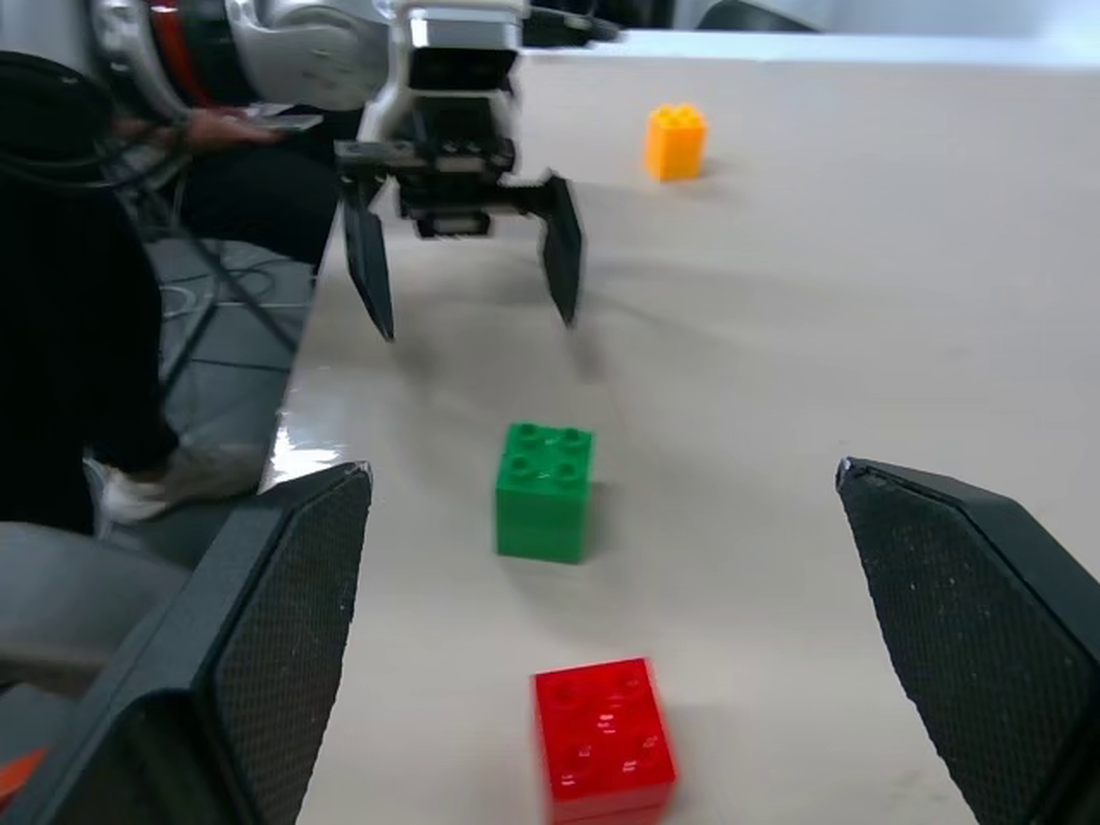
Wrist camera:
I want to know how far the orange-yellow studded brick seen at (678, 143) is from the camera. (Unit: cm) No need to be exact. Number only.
45
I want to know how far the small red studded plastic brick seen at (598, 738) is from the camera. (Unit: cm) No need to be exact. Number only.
16
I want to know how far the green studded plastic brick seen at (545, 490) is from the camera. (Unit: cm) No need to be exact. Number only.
21
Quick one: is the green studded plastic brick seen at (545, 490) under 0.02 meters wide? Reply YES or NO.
NO
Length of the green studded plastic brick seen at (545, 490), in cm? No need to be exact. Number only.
5
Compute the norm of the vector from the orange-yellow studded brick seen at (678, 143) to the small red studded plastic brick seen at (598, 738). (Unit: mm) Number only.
395
